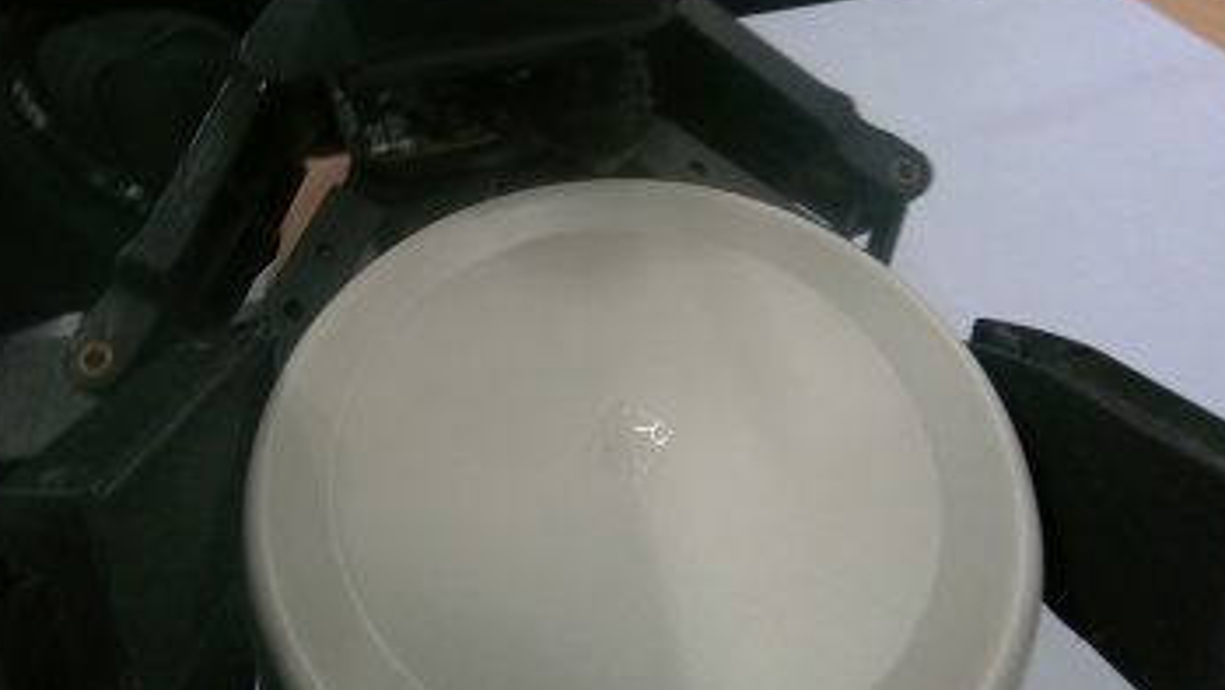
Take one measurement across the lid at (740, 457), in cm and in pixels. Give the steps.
Actual span ≈ 7.2 cm
Edges: (257, 457), (1020, 457)
Apparent span = 1020 − 257 = 763 px
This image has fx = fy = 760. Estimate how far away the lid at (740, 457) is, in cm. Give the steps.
Depth = focal length × actual span / apparent span = 760 × 7.2 / 763 = 7.2 cm
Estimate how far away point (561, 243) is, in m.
0.087
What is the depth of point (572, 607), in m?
0.064
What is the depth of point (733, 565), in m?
0.066
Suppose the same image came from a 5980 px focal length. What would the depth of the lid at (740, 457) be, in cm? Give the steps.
Depth = focal length × actual span / apparent span = 5980 × 7.2 / 763 = 56.4 cm
